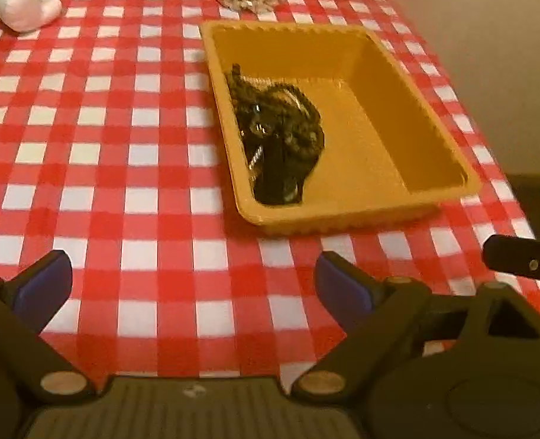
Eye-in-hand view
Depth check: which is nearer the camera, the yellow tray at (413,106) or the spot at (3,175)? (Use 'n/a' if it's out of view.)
the spot at (3,175)
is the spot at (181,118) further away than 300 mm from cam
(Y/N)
Y
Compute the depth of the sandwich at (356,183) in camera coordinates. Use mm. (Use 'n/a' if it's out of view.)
n/a
